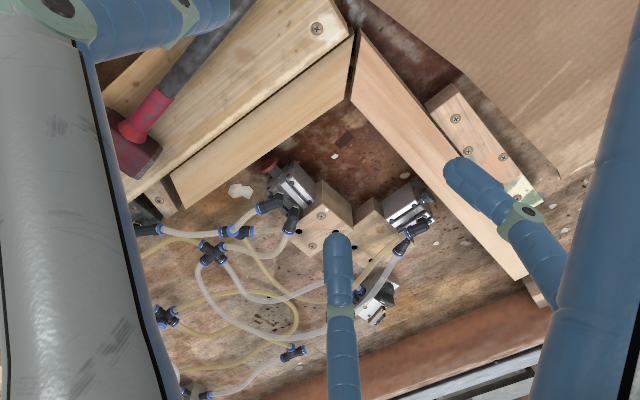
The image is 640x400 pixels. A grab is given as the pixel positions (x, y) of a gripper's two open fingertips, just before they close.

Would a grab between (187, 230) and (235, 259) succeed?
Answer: Yes

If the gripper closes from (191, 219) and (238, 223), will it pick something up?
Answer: No

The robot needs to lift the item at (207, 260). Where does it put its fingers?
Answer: [[194, 240], [239, 243]]

